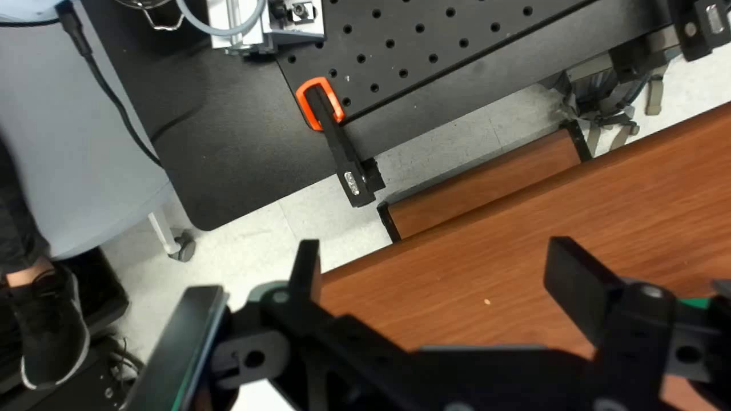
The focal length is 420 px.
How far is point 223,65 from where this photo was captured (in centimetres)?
37.7

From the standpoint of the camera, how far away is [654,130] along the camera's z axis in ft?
3.155

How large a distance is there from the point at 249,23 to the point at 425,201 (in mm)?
730

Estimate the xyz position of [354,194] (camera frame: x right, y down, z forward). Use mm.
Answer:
(-10, -11, 367)

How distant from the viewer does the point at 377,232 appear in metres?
1.209

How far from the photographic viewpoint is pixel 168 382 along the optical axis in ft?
0.271

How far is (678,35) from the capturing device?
0.901 ft

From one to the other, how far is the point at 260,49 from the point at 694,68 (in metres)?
1.013

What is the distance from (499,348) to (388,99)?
0.953 feet

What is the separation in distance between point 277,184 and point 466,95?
7.38 inches

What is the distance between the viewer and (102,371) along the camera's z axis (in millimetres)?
1236

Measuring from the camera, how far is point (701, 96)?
36.84 inches

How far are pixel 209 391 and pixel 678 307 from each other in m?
0.122

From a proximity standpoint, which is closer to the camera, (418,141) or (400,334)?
(400,334)

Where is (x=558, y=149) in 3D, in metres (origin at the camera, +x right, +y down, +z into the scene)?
(0.419, -0.124, 0.916)

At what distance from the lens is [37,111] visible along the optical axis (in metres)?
0.721

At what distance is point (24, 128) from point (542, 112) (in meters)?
1.054

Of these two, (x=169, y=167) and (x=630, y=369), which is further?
(x=169, y=167)

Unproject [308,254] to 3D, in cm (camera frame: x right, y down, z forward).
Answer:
(-1.9, 1.6, 13.9)

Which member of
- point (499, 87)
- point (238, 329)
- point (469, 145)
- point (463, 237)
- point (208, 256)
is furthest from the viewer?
point (208, 256)

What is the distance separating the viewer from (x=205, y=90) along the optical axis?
1.256ft

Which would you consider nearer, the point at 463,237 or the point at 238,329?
the point at 238,329

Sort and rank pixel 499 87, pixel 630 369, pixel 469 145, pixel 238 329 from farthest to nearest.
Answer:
pixel 469 145 → pixel 499 87 → pixel 238 329 → pixel 630 369
